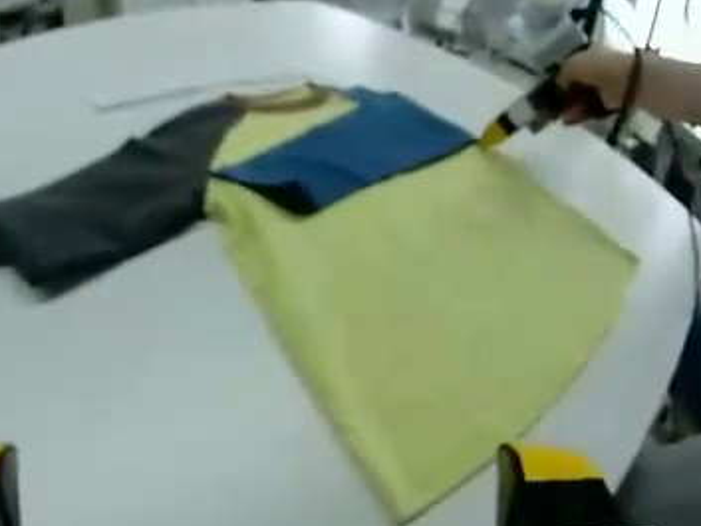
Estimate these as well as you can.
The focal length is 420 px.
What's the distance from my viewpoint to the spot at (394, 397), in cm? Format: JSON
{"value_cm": 21.4}
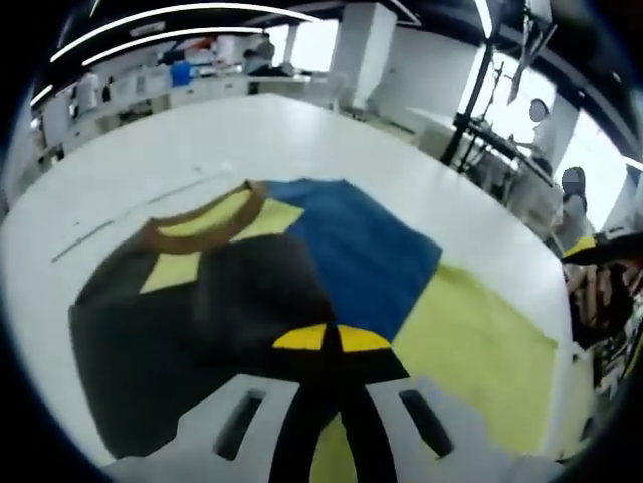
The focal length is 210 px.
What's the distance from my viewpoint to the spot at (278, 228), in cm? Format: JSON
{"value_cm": 18.1}
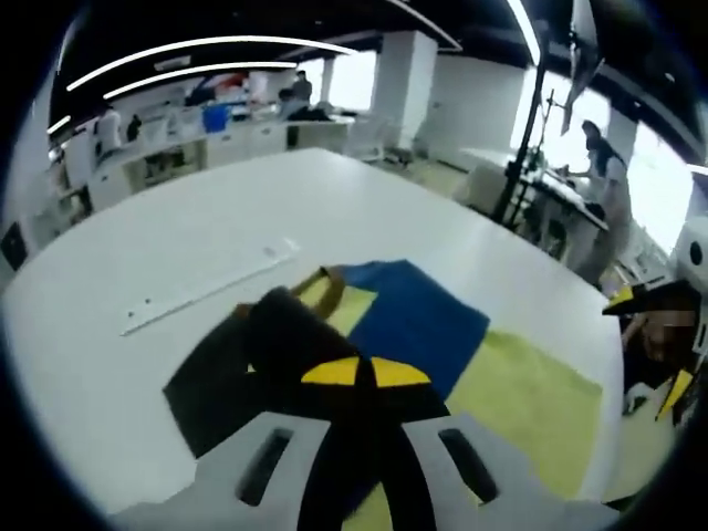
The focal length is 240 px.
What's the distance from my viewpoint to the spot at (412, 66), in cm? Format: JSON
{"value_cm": 298.5}
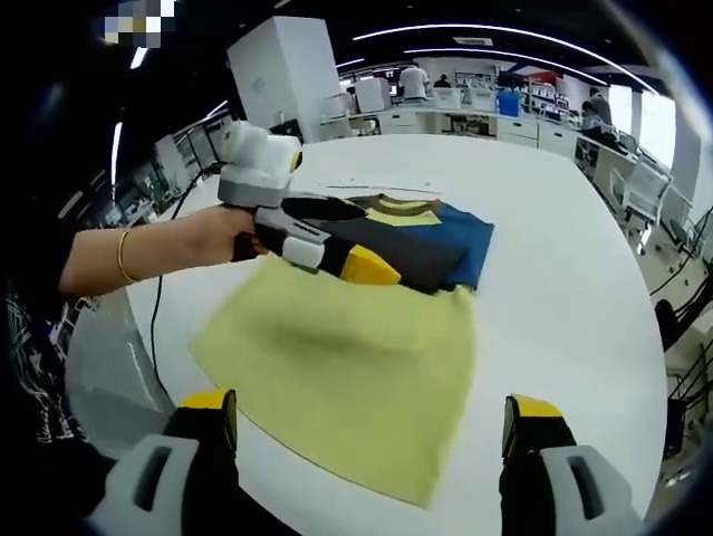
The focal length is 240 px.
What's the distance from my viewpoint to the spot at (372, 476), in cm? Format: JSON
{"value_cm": 13.5}
